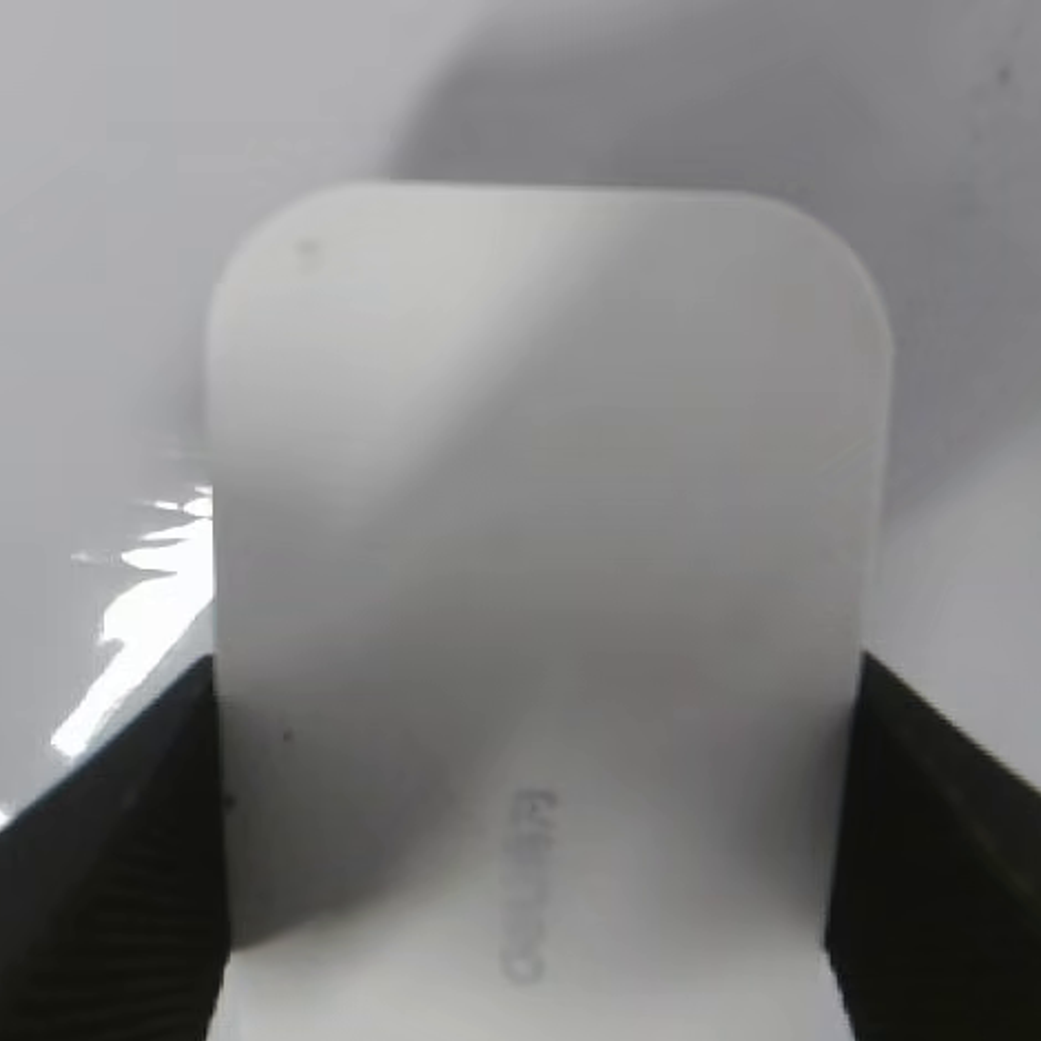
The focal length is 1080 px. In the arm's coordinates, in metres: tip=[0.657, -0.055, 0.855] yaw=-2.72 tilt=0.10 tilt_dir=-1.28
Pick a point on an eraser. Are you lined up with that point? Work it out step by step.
Eraser: pixel (543, 554)
Spot straight below the gripper: (526, 719)
Error right in the picture: about 0.001 m
Error up in the picture: about 0.026 m
Picture right, in the arm's axes = (cos(yaw), sin(yaw)) = (cos(-2.72), sin(-2.72)) = (-0.912, -0.409)
Picture up, in the arm's axes = (-sin(yaw), cos(yaw)) = (0.409, -0.912)
Move = error right * picture right + error up * picture up = 0.001 * (-0.912, -0.409) + 0.026 * (0.409, -0.912) = (0.010, -0.024) m
Goal = tip + move = (0.657, -0.055) + (0.010, -0.024) = (0.667, -0.079) m
Distance to move = sqrt(0.010^2 + (-0.024)^2) = 0.026 m
Lined up (within 0.02 m)? 0.026 >= 0.02, so no
